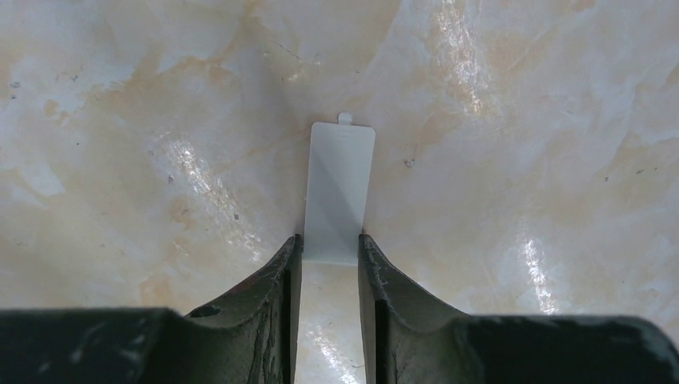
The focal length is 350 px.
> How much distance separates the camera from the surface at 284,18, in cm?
It's roughly 12 centimeters from the lens.
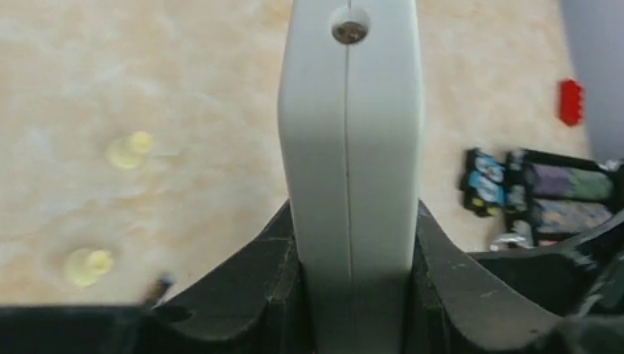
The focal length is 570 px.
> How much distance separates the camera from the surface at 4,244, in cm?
It's roughly 36 centimeters from the lens.
